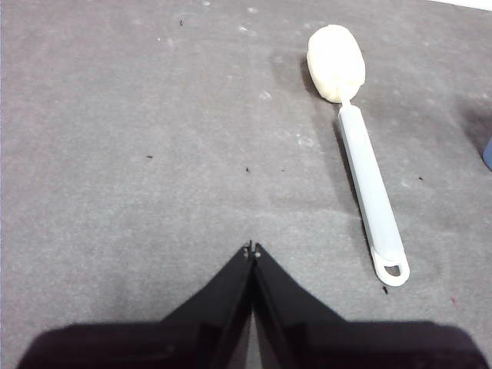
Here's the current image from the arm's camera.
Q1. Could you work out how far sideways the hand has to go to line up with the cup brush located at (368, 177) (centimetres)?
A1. right: 8.6 centimetres

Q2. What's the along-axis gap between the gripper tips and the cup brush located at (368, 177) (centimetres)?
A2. 12.7 centimetres

